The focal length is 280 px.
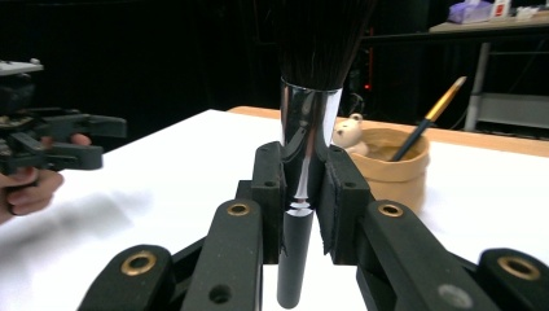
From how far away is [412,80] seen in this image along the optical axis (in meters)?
1.59

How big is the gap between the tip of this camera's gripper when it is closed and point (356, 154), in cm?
14.5

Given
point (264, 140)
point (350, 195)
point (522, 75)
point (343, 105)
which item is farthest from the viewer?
point (343, 105)

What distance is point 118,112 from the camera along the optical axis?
1149 mm

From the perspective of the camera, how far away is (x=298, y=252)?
0.11 metres

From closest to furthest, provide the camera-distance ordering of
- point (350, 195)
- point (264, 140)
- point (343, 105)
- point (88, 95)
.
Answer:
point (350, 195)
point (264, 140)
point (88, 95)
point (343, 105)

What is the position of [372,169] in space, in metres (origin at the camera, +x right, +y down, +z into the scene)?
(0.083, 0.012, 0.236)

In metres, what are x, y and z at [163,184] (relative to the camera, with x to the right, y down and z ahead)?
(-0.159, 0.043, 0.408)

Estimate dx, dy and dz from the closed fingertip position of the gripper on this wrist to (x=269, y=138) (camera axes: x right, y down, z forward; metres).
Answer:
(-0.016, -0.038, 0.395)

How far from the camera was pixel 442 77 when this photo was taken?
1660 mm

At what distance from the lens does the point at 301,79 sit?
0.07 metres

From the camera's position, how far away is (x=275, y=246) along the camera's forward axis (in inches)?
3.12

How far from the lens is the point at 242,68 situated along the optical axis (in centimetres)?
163.8

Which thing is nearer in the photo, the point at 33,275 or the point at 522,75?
the point at 33,275

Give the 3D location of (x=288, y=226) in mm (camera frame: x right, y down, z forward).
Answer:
(5, 25, 100)

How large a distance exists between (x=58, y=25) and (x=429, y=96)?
180.0cm

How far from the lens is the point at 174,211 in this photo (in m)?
0.34

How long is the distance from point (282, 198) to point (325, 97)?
3.1cm

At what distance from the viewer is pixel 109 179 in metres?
0.45

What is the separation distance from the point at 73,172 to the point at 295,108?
54.0 centimetres

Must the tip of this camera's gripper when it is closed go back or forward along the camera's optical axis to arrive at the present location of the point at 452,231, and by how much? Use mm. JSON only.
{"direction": "forward", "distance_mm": 143}

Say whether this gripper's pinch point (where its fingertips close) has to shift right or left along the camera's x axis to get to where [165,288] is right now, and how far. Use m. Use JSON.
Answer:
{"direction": "left", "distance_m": 0.030}

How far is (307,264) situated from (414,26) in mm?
1606

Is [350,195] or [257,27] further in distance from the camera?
[257,27]

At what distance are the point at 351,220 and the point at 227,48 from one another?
161.6 centimetres

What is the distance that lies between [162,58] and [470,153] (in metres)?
1.26

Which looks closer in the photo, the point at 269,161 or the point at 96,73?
the point at 269,161
